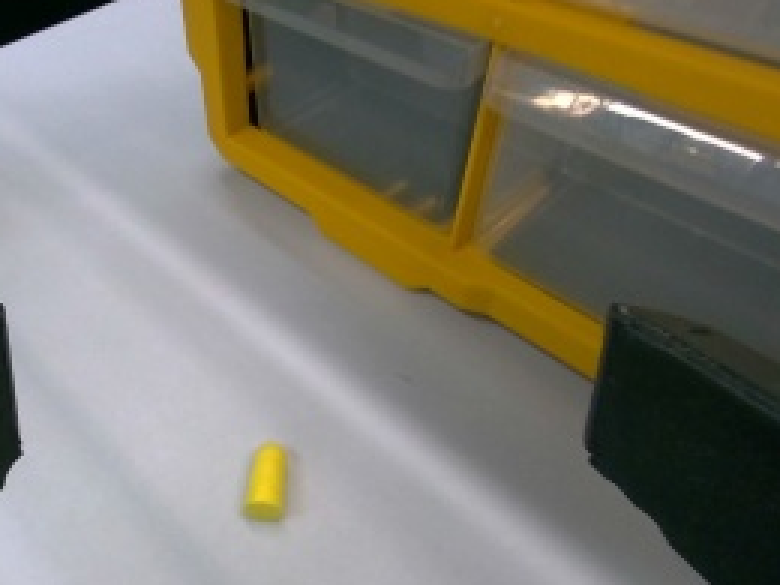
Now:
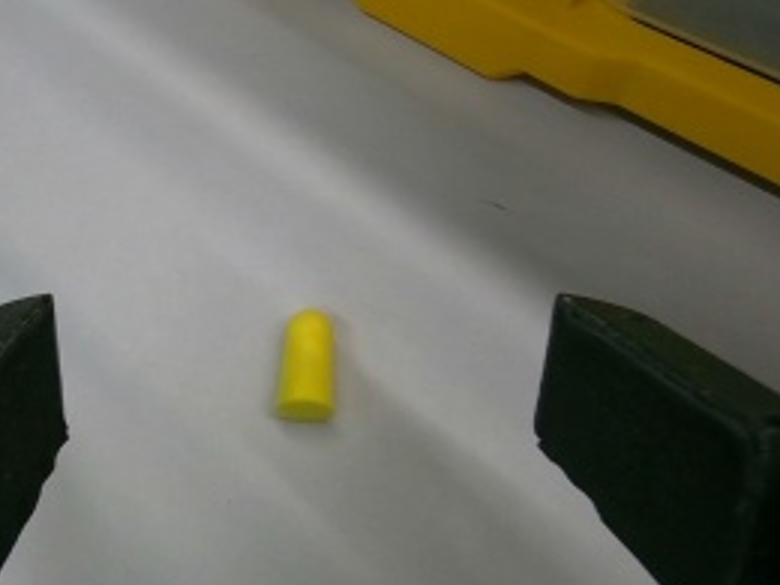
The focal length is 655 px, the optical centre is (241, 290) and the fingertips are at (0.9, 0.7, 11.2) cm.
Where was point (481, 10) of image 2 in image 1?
[397, 246]
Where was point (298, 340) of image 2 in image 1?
[260, 461]
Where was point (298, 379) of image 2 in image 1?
[259, 488]
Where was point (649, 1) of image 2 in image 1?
[502, 252]
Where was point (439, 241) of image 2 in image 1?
[366, 401]
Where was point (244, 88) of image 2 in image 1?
[235, 283]
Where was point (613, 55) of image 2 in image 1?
[478, 283]
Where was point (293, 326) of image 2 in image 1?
[258, 452]
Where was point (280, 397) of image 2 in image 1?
[246, 501]
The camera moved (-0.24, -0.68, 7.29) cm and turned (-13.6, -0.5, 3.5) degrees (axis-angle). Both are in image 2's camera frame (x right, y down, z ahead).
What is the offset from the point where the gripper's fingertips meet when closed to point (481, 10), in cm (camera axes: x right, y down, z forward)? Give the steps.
In image 1: (397, 246)
Lens distortion: small
Without the rotation = (397, 246) rotated by (13.6, 0.5, -3.5) degrees = (403, 74)
Disparity in x = 403 − 481 = -78 px
Pixels from centre = 403 − 241 = 162 px
Depth = (focal length × move right − pixels from centre × move ahead) ÷ disparity = (655 × (-0.24) − 162 × 7.29) ÷ (-78) = (-157.2 − 1180.98) ÷ (-78) = -1338.18 ÷ (-78) = 17.2 cm
Right of the camera = (x − centre x) × depth ÷ focal length = (481 − 241) × 17.2 ÷ 655 = 6.3 cm
Down from the camera = (y − centre y) × depth ÷ focal length = (10 − 290) × 17.2 ÷ 655 = -7.4 cm
Offset = (right, down, depth) − fingertips = (6.3, -7.4, 17.2) − (0.9, 0.7, 11.2) = (5.4, -8.1, 6.0) cm
Is that point where the fingertips would close? no
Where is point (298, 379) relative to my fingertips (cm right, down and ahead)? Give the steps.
In image 1: (259, 488)
Lens distortion: small
Without the rotation = (259, 488) rotated by (13.6, 0.5, -3.5) degrees = (271, 325)
Disparity in y = 325 − 379 = -54 px
Pixels from centre = 325 − 290 = 35 px
Depth = (focal length × move down − pixels from centre × move ahead) ÷ disparity = (655 × (-0.68) − 35 × 7.29) ÷ (-54) = (-445.4 − 255.15) ÷ (-54) = -700.55 ÷ (-54) = 13.0 cm
Right of the camera = (x − centre x) × depth ÷ focal length = (298 − 241) × 13.0 ÷ 655 = 1.1 cm
Down from the camera = (y − centre y) × depth ÷ focal length = (379 − 290) × 13.0 ÷ 655 = 1.8 cm
Offset = (right, down, depth) − fingertips = (1.1, 1.8, 13.0) − (0.9, 0.7, 11.2) = (0.2, 1.1, 1.8) cm
Is that point where the fingertips would close? maybe
